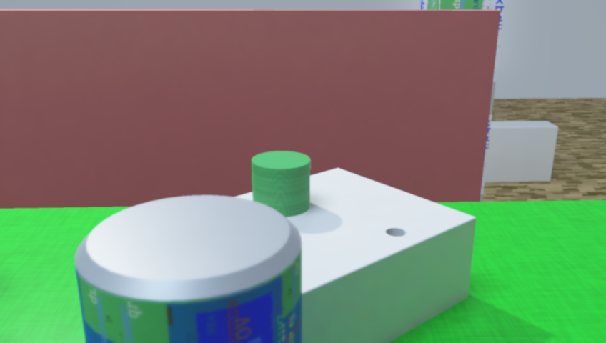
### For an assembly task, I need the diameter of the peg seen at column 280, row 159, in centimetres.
3.5 cm.

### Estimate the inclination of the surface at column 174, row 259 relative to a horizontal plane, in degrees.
0°.

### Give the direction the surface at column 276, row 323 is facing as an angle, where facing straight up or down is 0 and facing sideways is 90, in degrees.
90°.

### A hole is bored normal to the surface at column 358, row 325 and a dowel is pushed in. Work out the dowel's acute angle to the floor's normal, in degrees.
90°.

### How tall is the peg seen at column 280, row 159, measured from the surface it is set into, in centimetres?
3.0 cm.

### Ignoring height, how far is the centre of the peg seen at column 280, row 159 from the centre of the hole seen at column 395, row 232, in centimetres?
7.5 cm.

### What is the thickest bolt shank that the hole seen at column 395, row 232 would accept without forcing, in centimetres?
1.2 cm.

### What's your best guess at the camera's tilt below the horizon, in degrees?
19°.

